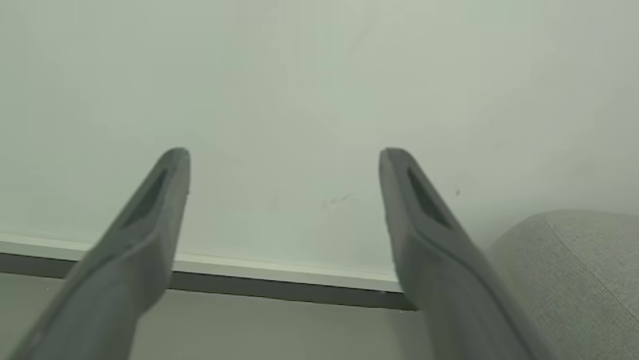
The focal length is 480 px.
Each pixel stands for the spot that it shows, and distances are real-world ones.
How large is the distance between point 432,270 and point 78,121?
0.600 m

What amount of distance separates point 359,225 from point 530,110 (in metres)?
0.307

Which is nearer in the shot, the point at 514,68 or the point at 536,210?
the point at 514,68

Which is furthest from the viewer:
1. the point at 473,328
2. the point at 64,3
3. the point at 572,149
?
the point at 572,149

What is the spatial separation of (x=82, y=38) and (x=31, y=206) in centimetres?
26.0

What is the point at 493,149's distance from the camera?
739 millimetres

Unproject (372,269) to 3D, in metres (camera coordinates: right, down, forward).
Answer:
(0.089, 0.150, 0.826)

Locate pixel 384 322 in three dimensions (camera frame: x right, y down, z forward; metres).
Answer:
(0.113, 0.247, 0.855)

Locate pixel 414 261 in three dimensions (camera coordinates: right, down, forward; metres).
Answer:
(0.018, 0.016, 0.095)

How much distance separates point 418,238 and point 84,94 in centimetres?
57.8

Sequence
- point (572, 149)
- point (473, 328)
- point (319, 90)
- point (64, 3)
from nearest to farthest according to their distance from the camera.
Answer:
point (473, 328), point (64, 3), point (319, 90), point (572, 149)

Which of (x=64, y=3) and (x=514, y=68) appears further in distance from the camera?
(x=514, y=68)

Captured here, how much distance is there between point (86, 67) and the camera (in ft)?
1.797

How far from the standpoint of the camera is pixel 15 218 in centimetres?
63.8

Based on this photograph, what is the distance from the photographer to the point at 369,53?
2.019ft

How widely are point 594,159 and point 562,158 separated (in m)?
0.060

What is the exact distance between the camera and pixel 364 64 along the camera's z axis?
62.2cm

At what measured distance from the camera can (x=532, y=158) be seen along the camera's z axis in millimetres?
764

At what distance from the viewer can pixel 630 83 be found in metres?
0.725

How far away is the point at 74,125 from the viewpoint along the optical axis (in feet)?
1.915

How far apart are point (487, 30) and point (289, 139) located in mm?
300

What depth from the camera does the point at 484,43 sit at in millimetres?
642

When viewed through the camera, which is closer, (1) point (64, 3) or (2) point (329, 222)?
(1) point (64, 3)
